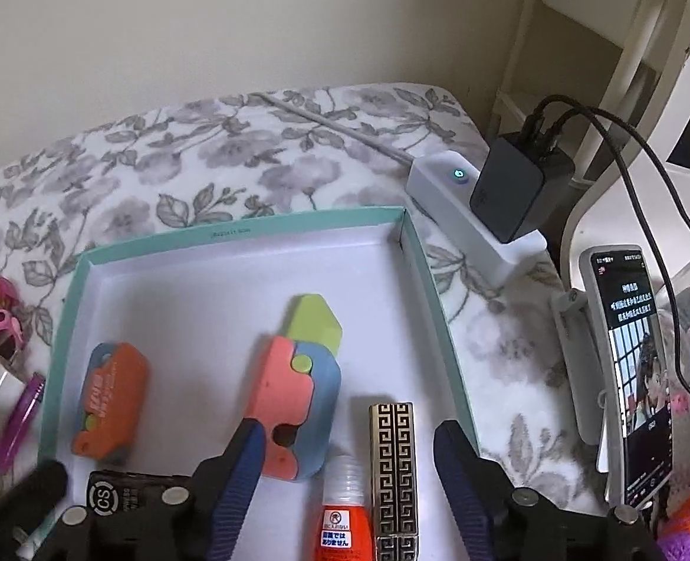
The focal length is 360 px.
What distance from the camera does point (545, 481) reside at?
159mm

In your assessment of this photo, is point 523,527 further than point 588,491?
No

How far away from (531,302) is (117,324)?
0.919 feet

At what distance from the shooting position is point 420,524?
0.141m

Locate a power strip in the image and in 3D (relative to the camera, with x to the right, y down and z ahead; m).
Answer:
[476,222], at (0.087, -0.041, 0.232)

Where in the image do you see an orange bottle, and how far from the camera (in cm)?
(343, 555), 11.7 cm

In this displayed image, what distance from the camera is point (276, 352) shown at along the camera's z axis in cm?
17.3

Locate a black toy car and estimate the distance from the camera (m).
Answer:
[119, 496], 0.121 m

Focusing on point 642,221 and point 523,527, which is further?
point 642,221

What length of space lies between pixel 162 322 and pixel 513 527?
21.2 centimetres

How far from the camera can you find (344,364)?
19.2cm

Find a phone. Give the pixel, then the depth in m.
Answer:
(635, 375), 0.152 m

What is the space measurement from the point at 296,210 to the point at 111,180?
201 mm

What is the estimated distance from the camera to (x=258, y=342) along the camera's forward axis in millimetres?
199

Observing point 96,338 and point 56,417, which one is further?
point 96,338

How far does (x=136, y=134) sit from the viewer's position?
34.3cm

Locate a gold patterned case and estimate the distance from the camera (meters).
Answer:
(393, 484), 0.141 meters

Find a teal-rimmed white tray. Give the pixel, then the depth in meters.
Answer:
(429, 292), 0.196 meters

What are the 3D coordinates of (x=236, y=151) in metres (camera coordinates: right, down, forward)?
(-0.098, -0.121, 0.311)

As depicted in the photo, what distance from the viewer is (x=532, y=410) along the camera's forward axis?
0.184 m

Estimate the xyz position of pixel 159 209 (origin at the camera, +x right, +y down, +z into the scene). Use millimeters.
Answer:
(-151, -62, 269)

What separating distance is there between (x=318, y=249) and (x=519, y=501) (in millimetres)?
198

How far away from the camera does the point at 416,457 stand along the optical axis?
0.162m
